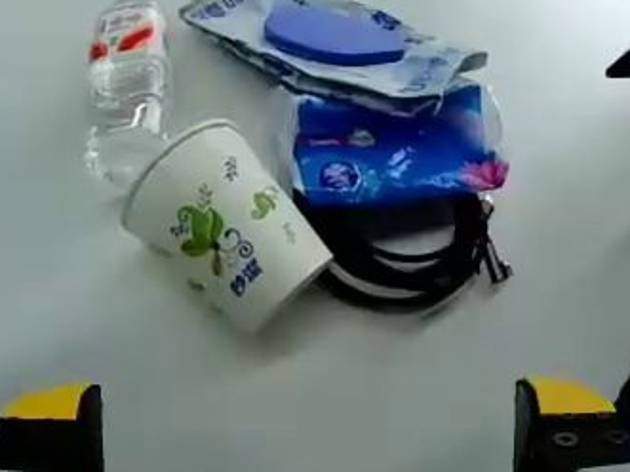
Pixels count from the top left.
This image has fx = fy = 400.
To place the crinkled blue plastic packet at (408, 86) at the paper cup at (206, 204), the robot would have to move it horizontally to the left in the image.
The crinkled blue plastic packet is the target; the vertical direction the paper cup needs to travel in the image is up.
